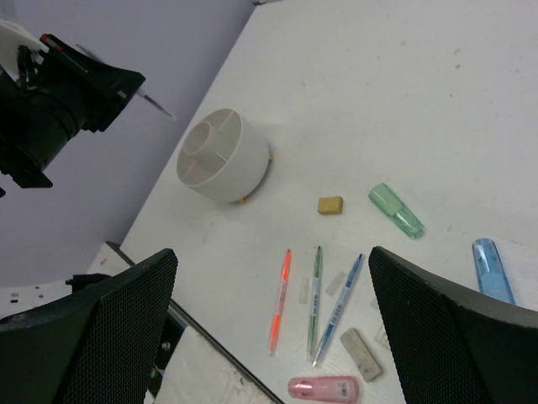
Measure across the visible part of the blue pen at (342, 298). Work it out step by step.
True size ≈ 14.4 cm
Endpoints: (314, 365), (361, 254)
Size in the image = √((361 - 314)² + (365 - 254)²) = 121 px
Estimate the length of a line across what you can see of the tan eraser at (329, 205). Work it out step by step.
True size ≈ 3.5 cm
Endpoints: (318, 205), (342, 205)
Size in the image = 342 - 318 = 24 px
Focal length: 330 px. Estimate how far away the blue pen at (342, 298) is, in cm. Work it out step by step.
Distance = focal length · true size / size in the image = 330 · 14.4 / 121 = 39.3 cm
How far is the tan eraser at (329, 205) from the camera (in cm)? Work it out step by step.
Distance = focal length · true size / size in the image = 330 · 3.5 / 24 = 48.1 cm
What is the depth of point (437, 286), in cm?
9.3
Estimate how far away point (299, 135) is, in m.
0.565
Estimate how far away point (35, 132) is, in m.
0.302
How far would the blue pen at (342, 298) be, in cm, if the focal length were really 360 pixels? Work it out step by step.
Distance = focal length · true size / size in the image = 360 · 14.4 / 121 = 42.8 cm
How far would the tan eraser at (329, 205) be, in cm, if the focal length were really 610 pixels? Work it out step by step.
Distance = focal length · true size / size in the image = 610 · 3.5 / 24 = 89.0 cm
